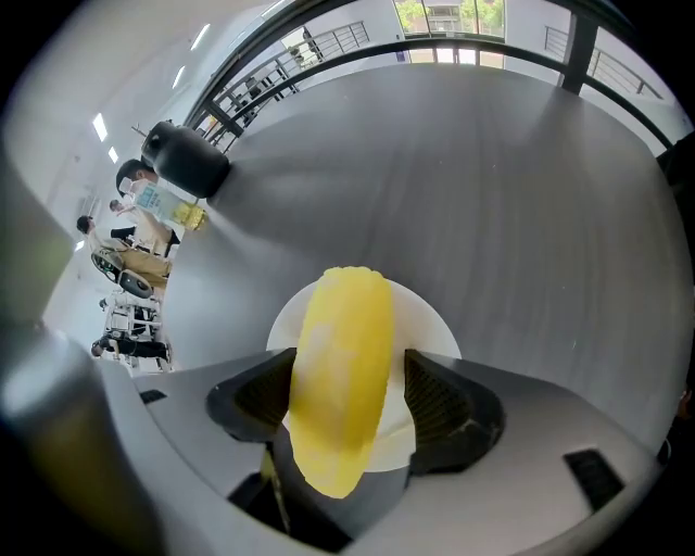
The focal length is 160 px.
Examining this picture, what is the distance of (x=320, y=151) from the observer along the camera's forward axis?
207mm

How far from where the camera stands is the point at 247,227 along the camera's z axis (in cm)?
22.9

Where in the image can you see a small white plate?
(430,326)

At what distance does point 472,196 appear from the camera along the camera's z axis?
119 millimetres

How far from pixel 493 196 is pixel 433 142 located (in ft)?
0.30

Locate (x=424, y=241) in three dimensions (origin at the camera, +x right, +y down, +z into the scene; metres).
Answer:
(0.063, -0.030, 0.127)

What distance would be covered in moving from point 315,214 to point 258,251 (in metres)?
0.09

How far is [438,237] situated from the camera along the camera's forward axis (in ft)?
0.40

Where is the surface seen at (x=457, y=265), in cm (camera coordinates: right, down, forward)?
(8.5, -1.0, 11.3)

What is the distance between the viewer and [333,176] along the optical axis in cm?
18.1

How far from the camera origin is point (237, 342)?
7.21 inches

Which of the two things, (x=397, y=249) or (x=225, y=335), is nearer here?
(x=397, y=249)

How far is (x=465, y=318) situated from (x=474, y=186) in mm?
121

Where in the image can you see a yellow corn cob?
(338, 379)

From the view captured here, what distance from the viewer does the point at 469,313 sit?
0.335 ft

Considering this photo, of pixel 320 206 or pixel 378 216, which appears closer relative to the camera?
pixel 378 216

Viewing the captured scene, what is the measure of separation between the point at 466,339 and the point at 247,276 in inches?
9.65

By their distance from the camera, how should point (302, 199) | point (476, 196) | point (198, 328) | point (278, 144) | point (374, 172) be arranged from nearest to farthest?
point (476, 196), point (374, 172), point (302, 199), point (198, 328), point (278, 144)

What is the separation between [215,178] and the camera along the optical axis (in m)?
0.32
